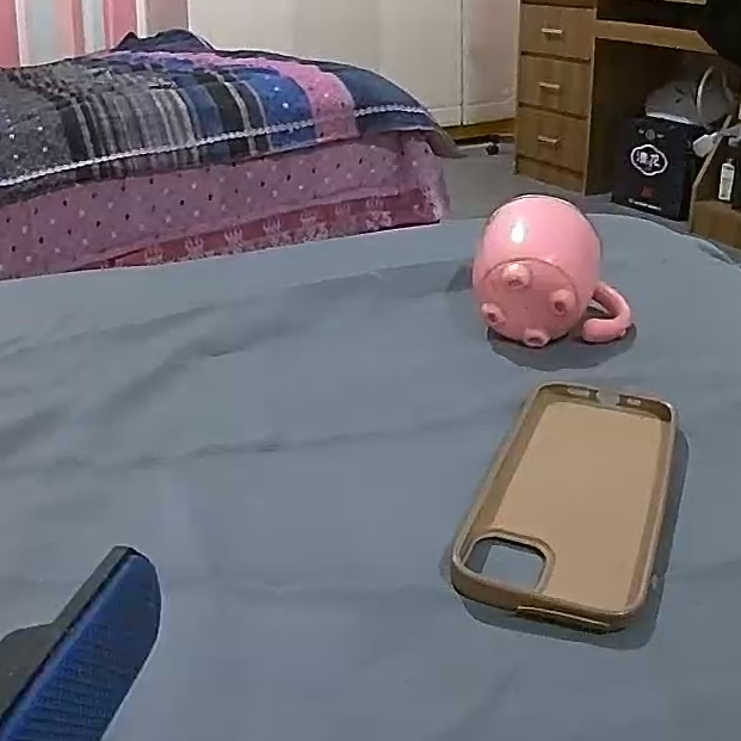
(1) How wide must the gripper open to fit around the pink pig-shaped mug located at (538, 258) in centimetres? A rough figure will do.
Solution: approximately 8 cm
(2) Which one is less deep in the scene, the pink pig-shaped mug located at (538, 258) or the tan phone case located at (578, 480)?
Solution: the tan phone case
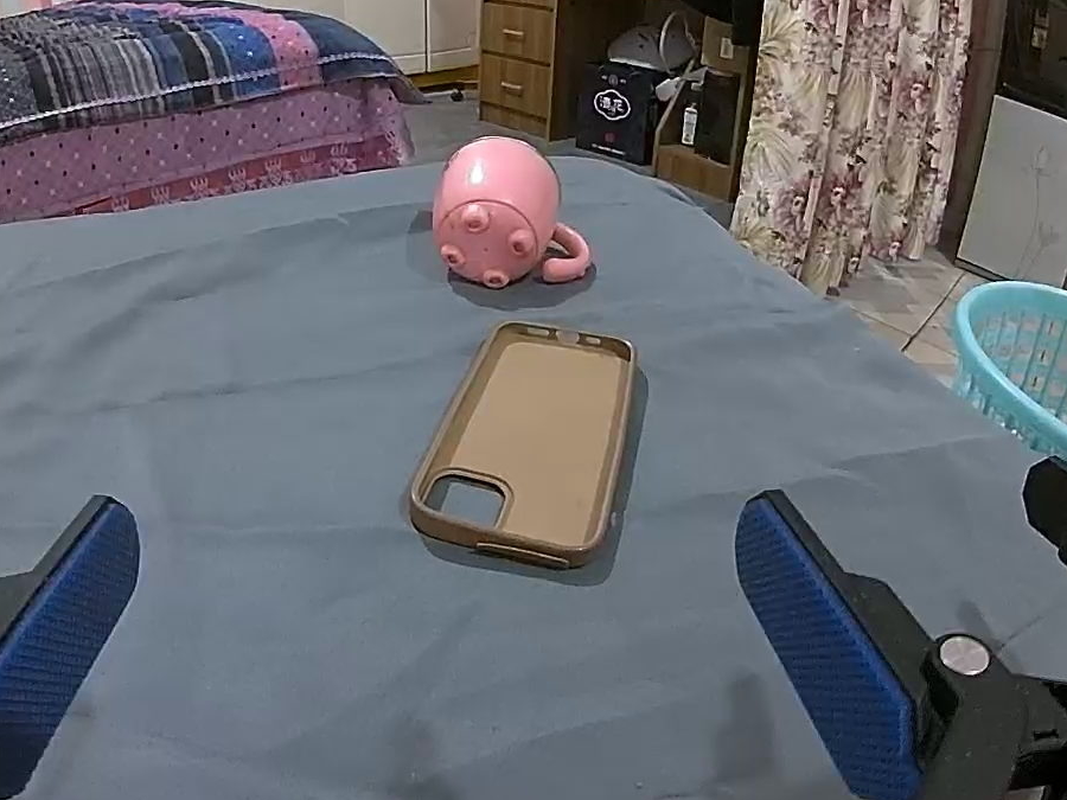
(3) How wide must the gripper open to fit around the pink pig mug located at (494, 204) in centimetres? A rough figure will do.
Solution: approximately 8 cm
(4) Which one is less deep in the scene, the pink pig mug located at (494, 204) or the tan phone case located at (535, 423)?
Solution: the tan phone case
